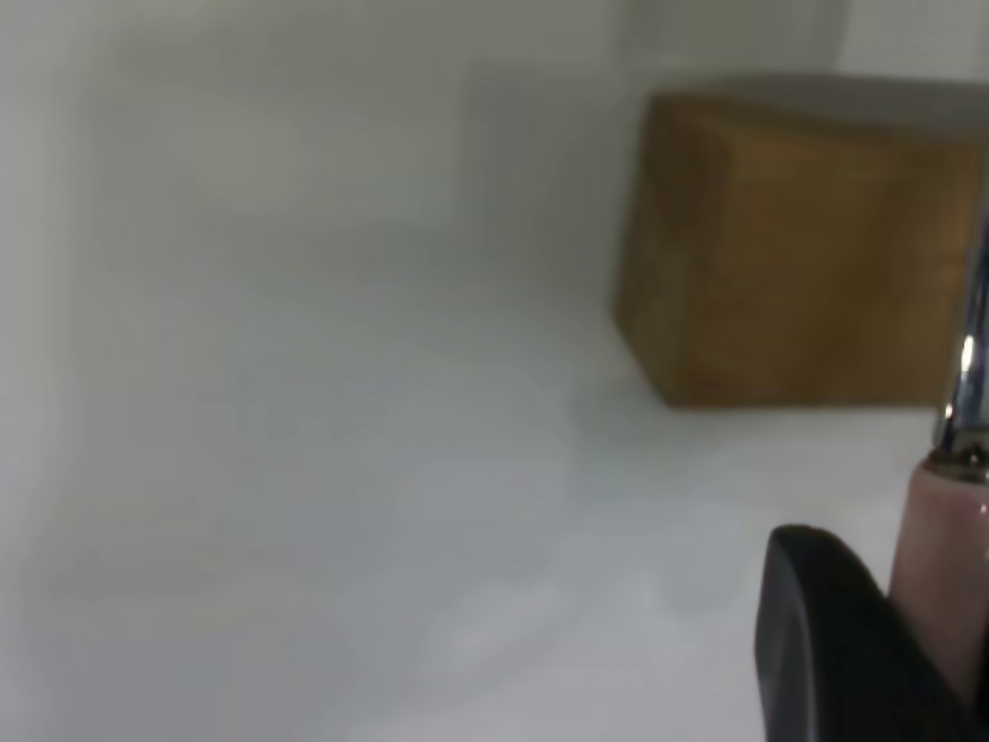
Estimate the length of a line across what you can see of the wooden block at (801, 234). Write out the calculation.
Real size ≈ 4.7 cm
Edges: (801, 76), (801, 405)
Size in the image = 405 - 76 = 329 px
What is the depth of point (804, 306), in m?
0.118
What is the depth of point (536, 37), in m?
0.125
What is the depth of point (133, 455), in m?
0.143
